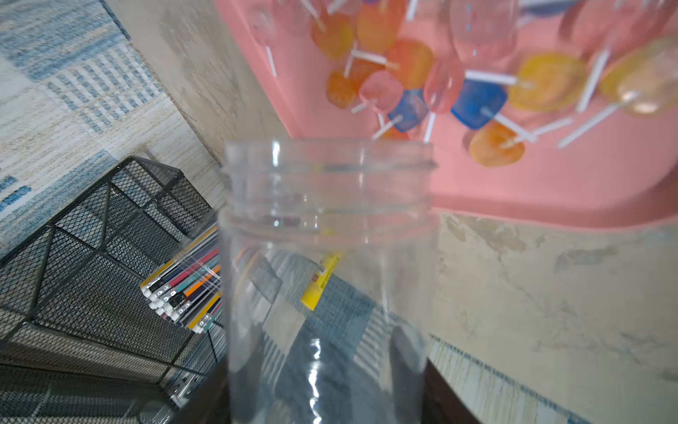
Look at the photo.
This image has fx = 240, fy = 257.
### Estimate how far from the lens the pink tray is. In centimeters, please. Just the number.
13.9

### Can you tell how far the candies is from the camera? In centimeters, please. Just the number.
11.7

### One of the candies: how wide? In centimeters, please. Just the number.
1.9

